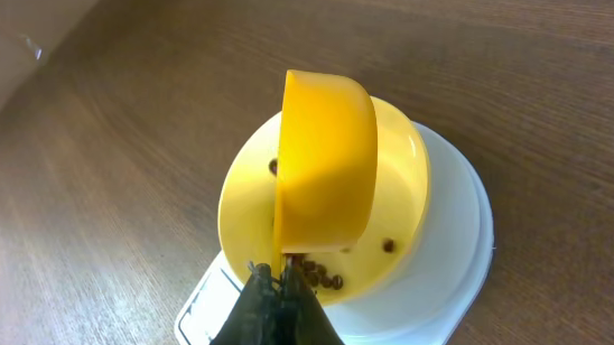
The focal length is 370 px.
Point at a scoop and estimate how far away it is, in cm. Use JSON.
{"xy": [328, 128], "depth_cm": 10.3}
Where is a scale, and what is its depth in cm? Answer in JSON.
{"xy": [403, 318], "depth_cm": 18.3}
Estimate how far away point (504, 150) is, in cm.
23.6
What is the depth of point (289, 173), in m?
0.099
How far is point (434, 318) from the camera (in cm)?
18.4
